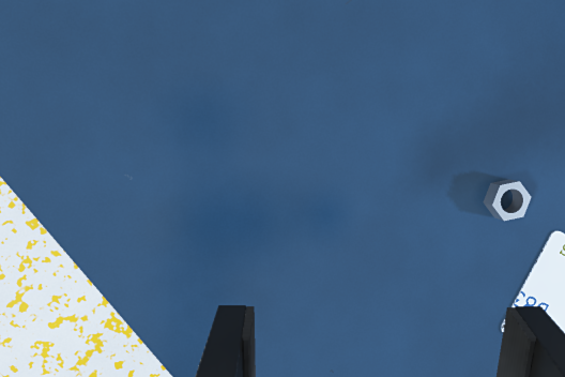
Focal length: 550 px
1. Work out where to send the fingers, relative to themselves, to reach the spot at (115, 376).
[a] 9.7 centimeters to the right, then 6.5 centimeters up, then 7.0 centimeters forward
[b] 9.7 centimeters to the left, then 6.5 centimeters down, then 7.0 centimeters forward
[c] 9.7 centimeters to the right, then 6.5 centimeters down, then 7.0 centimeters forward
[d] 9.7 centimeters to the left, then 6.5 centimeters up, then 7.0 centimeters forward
b
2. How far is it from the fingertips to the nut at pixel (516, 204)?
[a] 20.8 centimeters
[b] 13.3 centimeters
b
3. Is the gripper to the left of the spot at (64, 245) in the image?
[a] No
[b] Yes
a
